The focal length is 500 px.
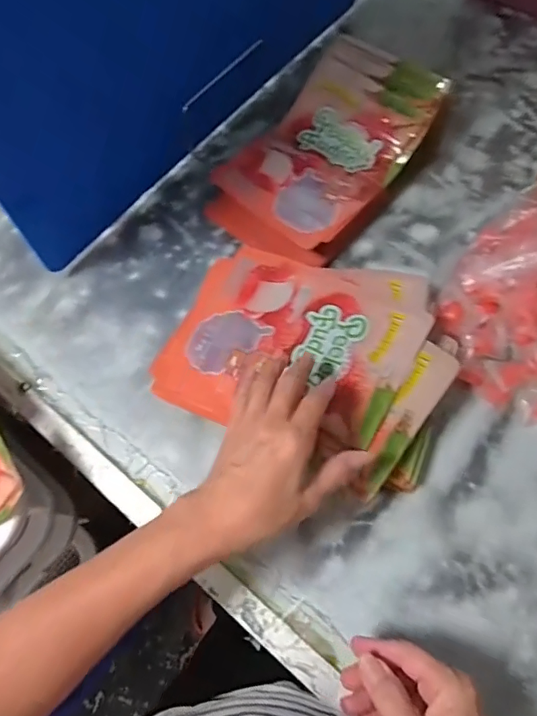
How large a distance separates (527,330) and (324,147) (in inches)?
11.99

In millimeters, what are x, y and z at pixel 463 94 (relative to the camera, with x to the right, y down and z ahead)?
(260, -352, 673)

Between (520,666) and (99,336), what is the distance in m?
0.490

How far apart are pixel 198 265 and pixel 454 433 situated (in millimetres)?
325

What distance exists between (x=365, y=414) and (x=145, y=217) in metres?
0.358

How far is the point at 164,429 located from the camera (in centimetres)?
48.6

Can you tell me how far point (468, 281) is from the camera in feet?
1.647

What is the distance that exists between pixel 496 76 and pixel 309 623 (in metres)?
0.718

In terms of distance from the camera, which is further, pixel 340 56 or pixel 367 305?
pixel 340 56

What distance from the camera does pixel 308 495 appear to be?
0.357m

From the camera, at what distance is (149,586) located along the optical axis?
0.311 meters

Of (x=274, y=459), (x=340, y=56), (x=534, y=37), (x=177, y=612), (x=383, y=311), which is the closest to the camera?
(x=274, y=459)

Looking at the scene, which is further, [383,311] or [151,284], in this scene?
[151,284]

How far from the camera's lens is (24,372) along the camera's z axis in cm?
52.3

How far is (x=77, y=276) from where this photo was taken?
57.2cm

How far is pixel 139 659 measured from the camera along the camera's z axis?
969 millimetres

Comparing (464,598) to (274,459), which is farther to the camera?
(464,598)

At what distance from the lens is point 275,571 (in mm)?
433

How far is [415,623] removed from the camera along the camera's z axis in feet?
1.371

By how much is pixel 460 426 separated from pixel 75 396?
38.5 cm

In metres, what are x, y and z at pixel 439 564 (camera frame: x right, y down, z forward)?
(0.148, 0.179, 0.436)

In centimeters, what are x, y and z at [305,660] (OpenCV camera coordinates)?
(3.0, 24.4, 40.4)

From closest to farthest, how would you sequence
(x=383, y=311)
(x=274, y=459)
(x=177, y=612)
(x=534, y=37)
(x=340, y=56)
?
(x=274, y=459) → (x=383, y=311) → (x=340, y=56) → (x=534, y=37) → (x=177, y=612)
